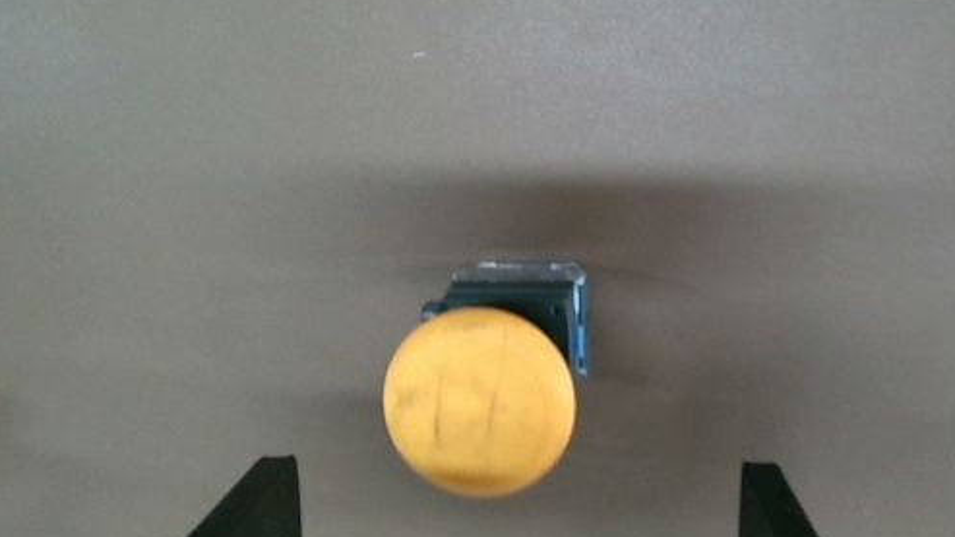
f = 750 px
What is the fingertip distance to the yellow button at pixel (479, 394)?
=> 3.0 centimetres
